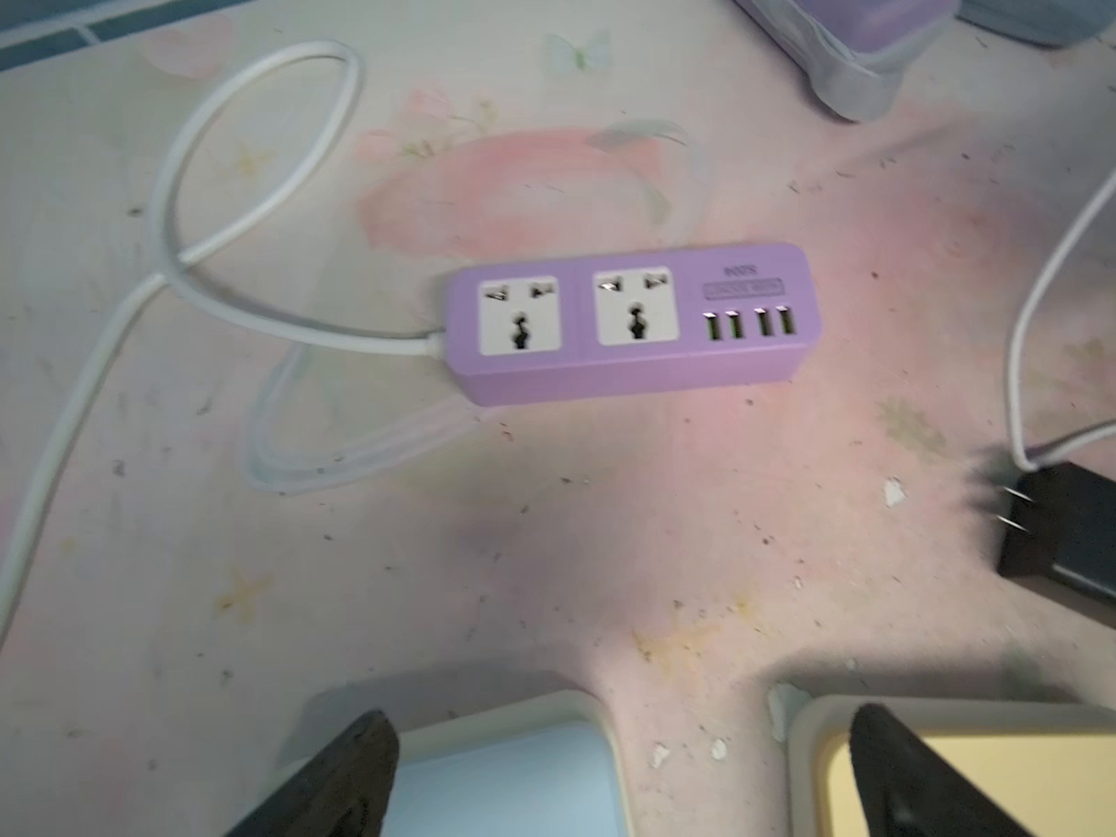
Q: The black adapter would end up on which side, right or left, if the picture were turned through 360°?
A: right
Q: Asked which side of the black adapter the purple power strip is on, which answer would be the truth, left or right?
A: left
